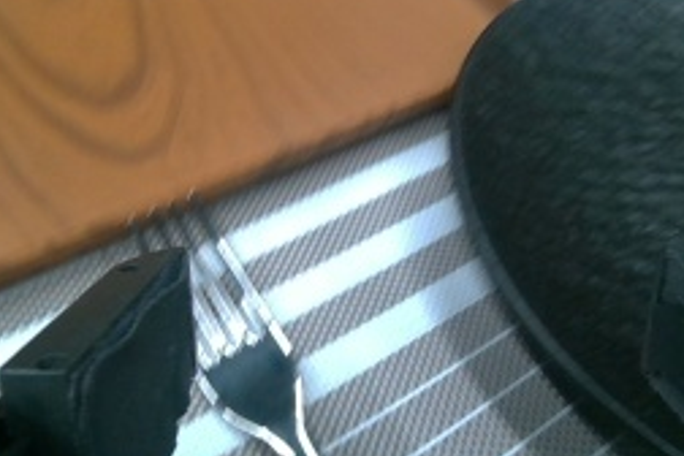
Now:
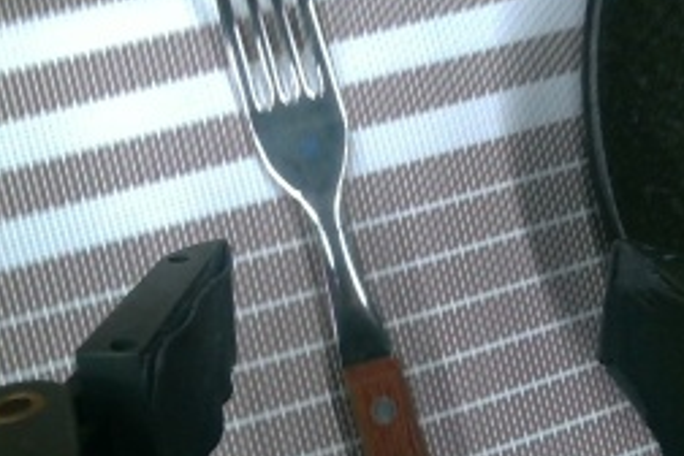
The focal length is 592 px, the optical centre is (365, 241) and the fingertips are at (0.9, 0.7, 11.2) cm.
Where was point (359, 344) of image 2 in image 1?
out of view
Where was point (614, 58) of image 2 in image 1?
[497, 228]
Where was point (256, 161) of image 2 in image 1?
[214, 416]
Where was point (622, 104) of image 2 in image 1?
[520, 261]
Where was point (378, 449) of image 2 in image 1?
out of view
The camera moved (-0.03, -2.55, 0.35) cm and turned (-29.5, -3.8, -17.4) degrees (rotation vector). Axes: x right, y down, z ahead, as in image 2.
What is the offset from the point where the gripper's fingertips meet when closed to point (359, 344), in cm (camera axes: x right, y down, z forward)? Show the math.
In image 1: out of view, so can't triangulate
Depth by eye ~ 14.2 cm
Right of the camera = (x - centre x) * depth / focal length = (359 - 365) * 14.2 / 592 = -0.1 cm
Down from the camera = (y - centre y) * depth / focal length = (344 - 241) * 14.2 / 592 = 2.5 cm
Offset = (right, down, depth) - fingertips = (-0.1, 2.5, 14.2) - (0.9, 0.7, 11.2) = (-1.0, 1.8, 3.0) cm
Is that point where the fingertips would close? no
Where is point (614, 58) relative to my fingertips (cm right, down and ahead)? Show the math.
In image 1: (497, 228)
Lens distortion: small
Corrected for the turn = (497, 228) rotated by (29.5, 3.8, 17.4) degrees = (610, -51)
Shift in y = -51 - 58 = -109 px
Pixels from centre = -51 - 241 = -292 px
Depth = (focal length * move down - pixels from centre * move ahead) / shift = (592 * (-2.55) - (-292) * 0.35) / (-109) = (-1509.6 - (-102.2)) / (-109) = -1407.4 / (-109) = 12.9 cm
Right of the camera = (x - centre x) * depth / focal length = (614 - 365) * 12.9 / 592 = 5.4 cm
Down from the camera = (y - centre y) * depth / focal length = (58 - 241) * 12.9 / 592 = -4.0 cm
Offset = (right, down, depth) - fingertips = (5.4, -4.0, 12.9) - (0.9, 0.7, 11.2) = (4.5, -4.7, 1.7) cm
Is that point where the fingertips would close? no
